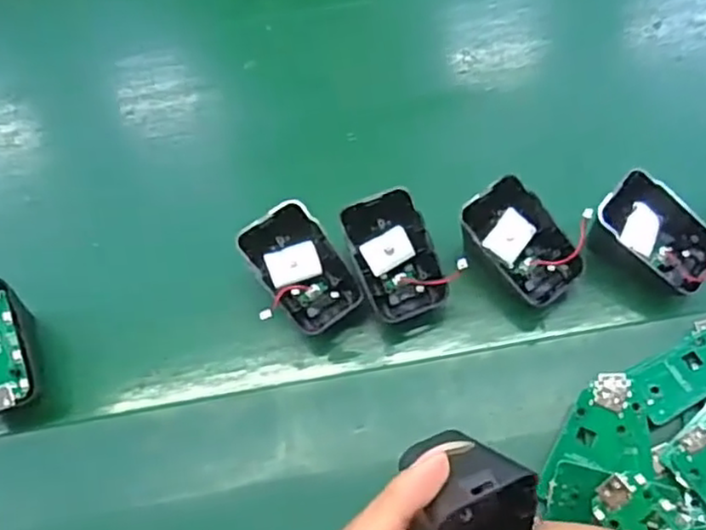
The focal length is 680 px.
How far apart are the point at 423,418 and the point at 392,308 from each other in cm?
6.6

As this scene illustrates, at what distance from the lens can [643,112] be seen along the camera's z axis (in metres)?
0.524

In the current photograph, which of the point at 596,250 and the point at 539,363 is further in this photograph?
the point at 596,250

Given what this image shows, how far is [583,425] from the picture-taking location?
32.6 centimetres

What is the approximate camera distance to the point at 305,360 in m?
0.381

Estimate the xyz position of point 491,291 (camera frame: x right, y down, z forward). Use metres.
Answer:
(0.084, 0.017, 0.405)

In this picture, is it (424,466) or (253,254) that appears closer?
(424,466)

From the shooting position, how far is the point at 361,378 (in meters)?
0.362

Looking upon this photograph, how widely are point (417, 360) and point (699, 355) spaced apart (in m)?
0.147

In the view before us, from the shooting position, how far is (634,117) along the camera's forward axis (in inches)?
20.99

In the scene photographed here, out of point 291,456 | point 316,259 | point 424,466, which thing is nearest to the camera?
point 424,466

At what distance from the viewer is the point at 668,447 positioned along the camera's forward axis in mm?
318

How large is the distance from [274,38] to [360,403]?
0.309 metres

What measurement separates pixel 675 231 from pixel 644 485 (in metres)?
0.150

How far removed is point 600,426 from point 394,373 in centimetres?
10.8

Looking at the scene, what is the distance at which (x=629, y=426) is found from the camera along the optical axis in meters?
0.322

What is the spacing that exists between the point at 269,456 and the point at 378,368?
0.073 metres

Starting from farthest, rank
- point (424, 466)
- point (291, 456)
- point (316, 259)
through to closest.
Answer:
point (316, 259) → point (291, 456) → point (424, 466)

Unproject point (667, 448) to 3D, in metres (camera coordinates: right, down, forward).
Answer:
(0.154, 0.090, 0.318)

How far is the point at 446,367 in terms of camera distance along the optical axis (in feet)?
1.167

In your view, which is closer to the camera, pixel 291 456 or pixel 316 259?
pixel 291 456

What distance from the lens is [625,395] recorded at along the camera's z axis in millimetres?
330

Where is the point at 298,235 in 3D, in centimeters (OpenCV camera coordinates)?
(-2.9, -1.6, 38.3)
